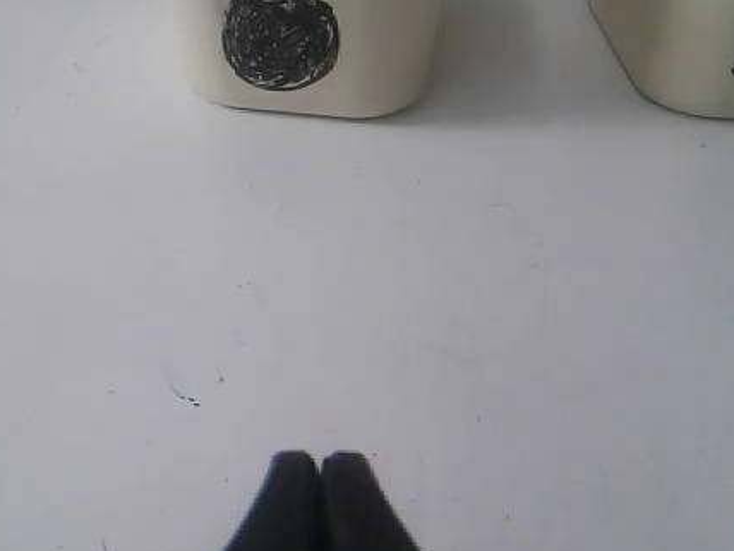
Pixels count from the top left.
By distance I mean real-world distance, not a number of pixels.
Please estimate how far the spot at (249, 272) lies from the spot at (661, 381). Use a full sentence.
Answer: The segment joining the spot at (249, 272) and the spot at (661, 381) has a length of 0.183 m.
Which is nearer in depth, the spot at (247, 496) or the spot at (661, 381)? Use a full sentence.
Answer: Between the spot at (247, 496) and the spot at (661, 381), the lens is nearest to the spot at (247, 496).
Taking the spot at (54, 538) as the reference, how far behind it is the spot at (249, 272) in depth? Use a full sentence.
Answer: The difference in camera distance, the spot at (249, 272) minus the spot at (54, 538), is 0.120 m.
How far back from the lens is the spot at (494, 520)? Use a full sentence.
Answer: From where the picture was taken, the spot at (494, 520) is about 0.289 m away.
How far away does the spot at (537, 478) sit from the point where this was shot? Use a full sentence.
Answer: The spot at (537, 478) lies at roughly 0.305 m from the camera.
